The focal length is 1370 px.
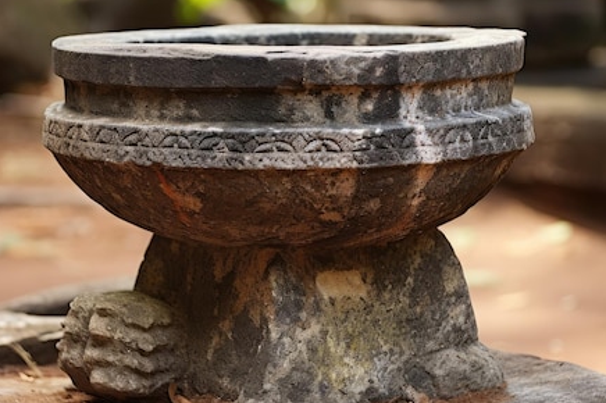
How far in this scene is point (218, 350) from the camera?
2.85 metres

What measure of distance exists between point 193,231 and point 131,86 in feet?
1.03

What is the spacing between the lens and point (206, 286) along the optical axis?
292cm

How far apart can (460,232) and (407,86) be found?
3770 millimetres

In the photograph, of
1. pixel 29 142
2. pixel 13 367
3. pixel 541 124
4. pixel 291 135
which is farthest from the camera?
pixel 29 142

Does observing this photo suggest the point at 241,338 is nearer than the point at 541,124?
Yes

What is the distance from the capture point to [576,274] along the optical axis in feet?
18.5

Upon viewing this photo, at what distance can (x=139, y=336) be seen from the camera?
112 inches

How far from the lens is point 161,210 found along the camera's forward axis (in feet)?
8.87

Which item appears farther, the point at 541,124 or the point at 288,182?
the point at 541,124

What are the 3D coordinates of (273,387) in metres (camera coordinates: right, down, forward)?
(-0.06, 0.37, 2.72)

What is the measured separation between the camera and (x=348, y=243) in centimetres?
274

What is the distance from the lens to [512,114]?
280 cm

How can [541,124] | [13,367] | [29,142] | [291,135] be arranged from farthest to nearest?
[29,142] > [541,124] > [13,367] > [291,135]

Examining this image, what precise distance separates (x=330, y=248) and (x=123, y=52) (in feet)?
1.86

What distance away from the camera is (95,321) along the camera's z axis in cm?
286

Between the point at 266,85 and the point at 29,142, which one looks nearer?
the point at 266,85

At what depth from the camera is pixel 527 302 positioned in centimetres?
521

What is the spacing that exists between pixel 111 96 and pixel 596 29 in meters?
5.21

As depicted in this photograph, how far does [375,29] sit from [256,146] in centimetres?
91

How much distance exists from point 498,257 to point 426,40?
9.31ft

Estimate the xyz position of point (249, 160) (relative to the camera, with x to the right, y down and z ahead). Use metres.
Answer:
(-0.10, -0.08, 2.52)

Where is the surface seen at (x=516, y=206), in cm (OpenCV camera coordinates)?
(101, 2, 652)
